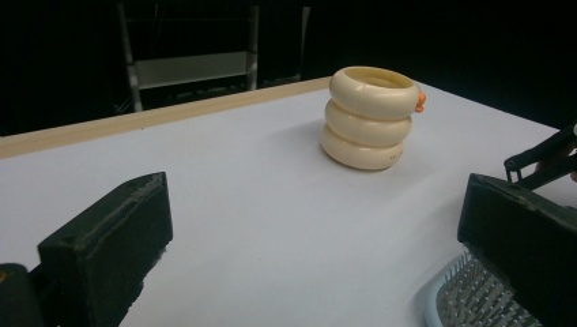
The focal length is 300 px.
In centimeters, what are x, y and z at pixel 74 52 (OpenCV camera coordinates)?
(-83.1, -43.1, 113.9)

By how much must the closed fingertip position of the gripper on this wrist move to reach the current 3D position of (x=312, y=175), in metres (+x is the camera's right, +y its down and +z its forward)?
(0.017, 0.007, 0.217)

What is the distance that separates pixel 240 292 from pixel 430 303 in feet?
0.428

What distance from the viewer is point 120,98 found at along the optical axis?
1.586 m

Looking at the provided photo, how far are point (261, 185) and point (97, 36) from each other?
1.235 m

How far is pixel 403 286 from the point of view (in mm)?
217

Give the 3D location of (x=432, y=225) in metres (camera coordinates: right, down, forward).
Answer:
(0.138, 0.059, 0.279)

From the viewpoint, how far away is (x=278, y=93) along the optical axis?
58.2cm

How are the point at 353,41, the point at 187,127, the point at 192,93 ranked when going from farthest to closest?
1. the point at 192,93
2. the point at 353,41
3. the point at 187,127

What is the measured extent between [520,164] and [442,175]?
10.9cm

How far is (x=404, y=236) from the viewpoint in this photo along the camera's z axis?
0.263 meters

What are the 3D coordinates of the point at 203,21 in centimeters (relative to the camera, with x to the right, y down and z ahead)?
(-49.4, -83.7, 173.1)

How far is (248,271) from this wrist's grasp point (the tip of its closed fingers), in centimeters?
13.0

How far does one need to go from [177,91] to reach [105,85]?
773 millimetres

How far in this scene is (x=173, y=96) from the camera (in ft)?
6.580

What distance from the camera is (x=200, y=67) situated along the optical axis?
1707 millimetres

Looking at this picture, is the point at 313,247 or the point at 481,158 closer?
the point at 313,247

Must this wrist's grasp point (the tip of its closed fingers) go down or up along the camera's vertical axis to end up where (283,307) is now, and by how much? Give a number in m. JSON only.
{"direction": "down", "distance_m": 0.088}

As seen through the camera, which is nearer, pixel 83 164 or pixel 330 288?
pixel 330 288

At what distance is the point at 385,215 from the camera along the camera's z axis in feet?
0.928

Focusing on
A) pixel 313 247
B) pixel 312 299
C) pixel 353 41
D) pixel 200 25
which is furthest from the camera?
pixel 200 25

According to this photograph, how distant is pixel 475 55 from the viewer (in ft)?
3.343

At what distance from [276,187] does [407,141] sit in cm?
23.4

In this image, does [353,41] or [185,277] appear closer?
[185,277]

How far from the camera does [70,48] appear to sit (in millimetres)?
1126

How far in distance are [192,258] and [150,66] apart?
1.570 m

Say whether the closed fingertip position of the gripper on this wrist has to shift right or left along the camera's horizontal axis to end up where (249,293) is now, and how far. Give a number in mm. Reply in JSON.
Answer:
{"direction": "left", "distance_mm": 36}
